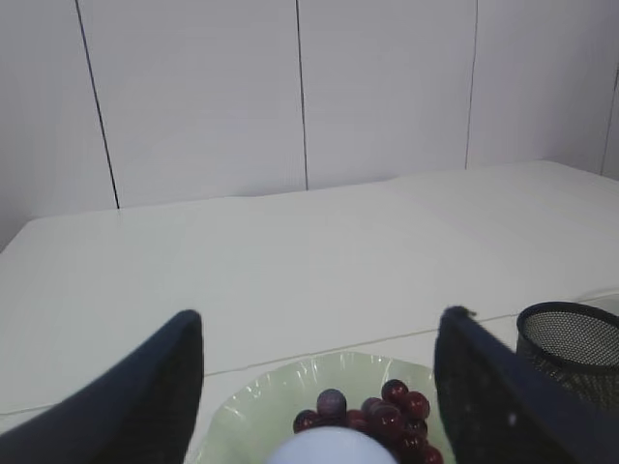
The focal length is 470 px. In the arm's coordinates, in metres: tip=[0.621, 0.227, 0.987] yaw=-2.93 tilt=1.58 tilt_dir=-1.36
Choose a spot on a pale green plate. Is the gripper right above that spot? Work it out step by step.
Pale green plate: at (252, 422)
Spot straight below the gripper: (318, 444)
Gap right in the image ≈ -0.047 m
Gap up in the image ≈ 0.185 m
Image right, in the arm's axes = (cos(yaw), sin(yaw)) = (cos(-2.93), sin(-2.93)) = (-0.978, -0.210)
Image up, in the arm's axes = (-sin(yaw), cos(yaw)) = (0.210, -0.978)
Move = gap right × image right + gap up × image up = -0.047 × (-0.978, -0.210) + 0.185 × (0.210, -0.978) = (0.085, -0.171) m
New position = tip + move = (0.621, 0.227) + (0.085, -0.171) = (0.706, 0.056) m
Distance to move = √(0.085² + (-0.171)²) = 0.191 m
Lined up (within 0.02 m)? 0.191 ≥ 0.02, so no
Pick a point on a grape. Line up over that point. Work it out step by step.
Grape: at (394, 391)
Spot straight below the gripper: (318, 444)
Gap right in the image ≈ 0.051 m
Gap up in the image ≈ 0.152 m
Image right, in the arm's axes = (cos(yaw), sin(yaw)) = (cos(-2.93), sin(-2.93)) = (-0.978, -0.210)
Image up, in the arm's axes = (-sin(yaw), cos(yaw)) = (0.210, -0.978)
Move = gap right × image right + gap up × image up = 0.051 × (-0.978, -0.210) + 0.152 × (0.210, -0.978) = (-0.018, -0.159) m
New position = tip + move = (0.621, 0.227) + (-0.018, -0.159) = (0.603, 0.068) m
Distance to move = √((-0.018)² + (-0.159)²) = 0.160 m
Lined up before the move (within 0.02 m)? 0.160 ≥ 0.02, so no
